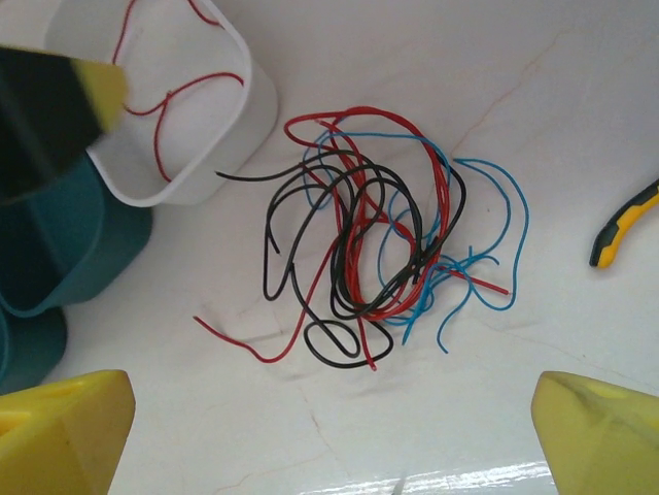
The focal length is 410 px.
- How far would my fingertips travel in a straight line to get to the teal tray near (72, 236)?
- 44.6 centimeters
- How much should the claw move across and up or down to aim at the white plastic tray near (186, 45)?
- left by 14.2 centimeters and up by 7.2 centimeters
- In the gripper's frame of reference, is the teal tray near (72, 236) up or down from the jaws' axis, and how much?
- down by 11.4 centimeters
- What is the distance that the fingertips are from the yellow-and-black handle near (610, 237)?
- 22.3 centimeters
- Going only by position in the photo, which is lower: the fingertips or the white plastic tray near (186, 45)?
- the fingertips
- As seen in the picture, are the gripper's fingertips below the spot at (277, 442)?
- no
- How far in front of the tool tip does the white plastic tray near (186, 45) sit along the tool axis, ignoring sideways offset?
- 36.8 centimeters
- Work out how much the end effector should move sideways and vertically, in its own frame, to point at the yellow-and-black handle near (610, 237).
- right by 16.4 centimeters and down by 2.9 centimeters
